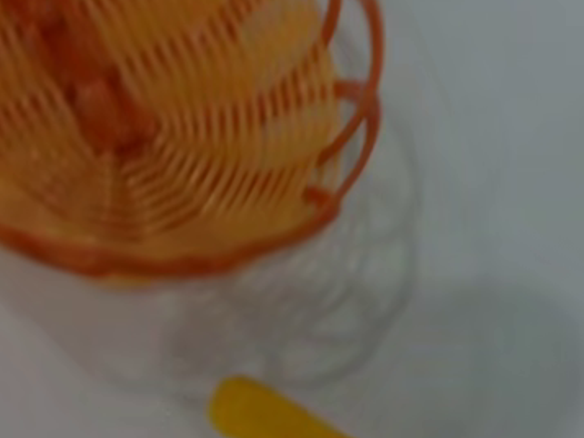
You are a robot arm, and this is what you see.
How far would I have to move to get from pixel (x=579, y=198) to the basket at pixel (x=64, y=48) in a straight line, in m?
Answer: around 0.147 m
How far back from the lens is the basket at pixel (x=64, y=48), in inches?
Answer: around 10.4 in
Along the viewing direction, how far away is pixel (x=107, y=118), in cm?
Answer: around 25.7 cm
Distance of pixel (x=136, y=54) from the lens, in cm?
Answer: around 26.6 cm
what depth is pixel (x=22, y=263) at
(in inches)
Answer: around 9.5 in
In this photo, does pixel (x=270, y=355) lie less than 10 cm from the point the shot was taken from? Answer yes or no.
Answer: no
